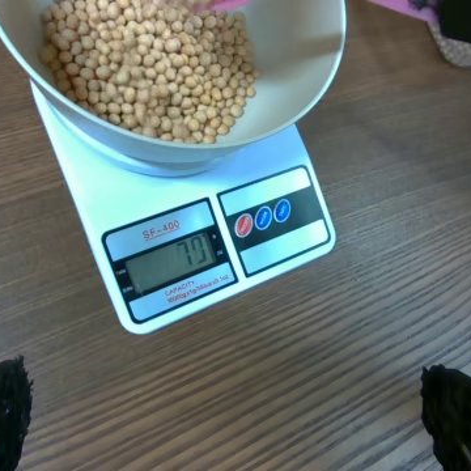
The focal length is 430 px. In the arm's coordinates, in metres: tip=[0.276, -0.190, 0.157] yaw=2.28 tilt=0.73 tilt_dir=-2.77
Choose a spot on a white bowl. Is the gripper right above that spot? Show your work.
White bowl: at (295, 26)
Going straight down, the gripper lands at: (155, 352)
Error right in the picture ≈ 0.063 m
Error up in the picture ≈ 0.184 m
Picture right, in the arm's axes = (cos(yaw), sin(yaw)) = (cos(2.28), sin(2.28)) = (-0.651, 0.759)
Picture up, in the arm's axes = (-sin(yaw), cos(yaw)) = (-0.759, -0.651)
Move = error right × picture right + error up × picture up = 0.063 × (-0.651, 0.759) + 0.184 × (-0.759, -0.651) = (-0.181, -0.072) m
Goal = tip + move = (0.276, -0.190) + (-0.181, -0.072) = (0.095, -0.262) m
Length of the move = √((-0.181)² + (-0.072)²) = 0.195 m
Lined up (within 0.02 m)? 0.195 ≥ 0.02, so no
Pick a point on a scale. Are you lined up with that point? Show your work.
Scale: at (202, 228)
Going straight down, the gripper lands at: (155, 352)
Error right in the picture ≈ 0.023 m
Error up in the picture ≈ 0.074 m
Picture right, in the arm's axes = (cos(yaw), sin(yaw)) = (cos(2.28), sin(2.28)) = (-0.651, 0.759)
Picture up, in the arm's axes = (-sin(yaw), cos(yaw)) = (-0.759, -0.651)
Move = error right × picture right + error up × picture up = 0.023 × (-0.651, 0.759) + 0.074 × (-0.759, -0.651) = (-0.071, -0.031) m
Goal = tip + move = (0.276, -0.190) + (-0.071, -0.031) = (0.205, -0.221) m
Length of the move = √((-0.071)² + (-0.031)²) = 0.077 m
Lined up (within 0.02 m)? 0.077 ≥ 0.02, so no
